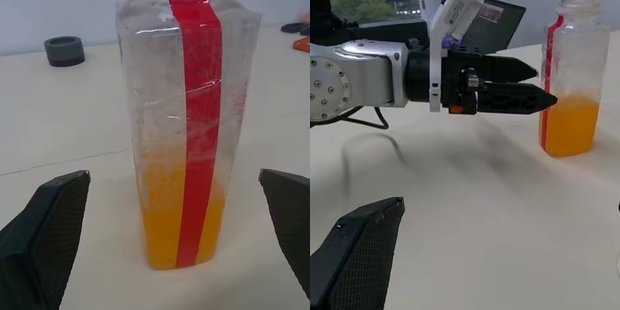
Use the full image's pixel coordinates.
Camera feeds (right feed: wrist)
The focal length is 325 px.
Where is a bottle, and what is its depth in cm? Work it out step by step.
Pixel: (574, 86)
Edge pixels: (544, 71), (603, 77)
Apparent span = √((603 − 544)² + (77 − 71)²) = 59 px
Real span ≈ 5.5 cm
Distance from the camera = focal length × real span / apparent span = 325 × 5.5 / 59 = 30.3 cm
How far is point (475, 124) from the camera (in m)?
0.42
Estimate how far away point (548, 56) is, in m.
0.30
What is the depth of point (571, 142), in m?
0.34
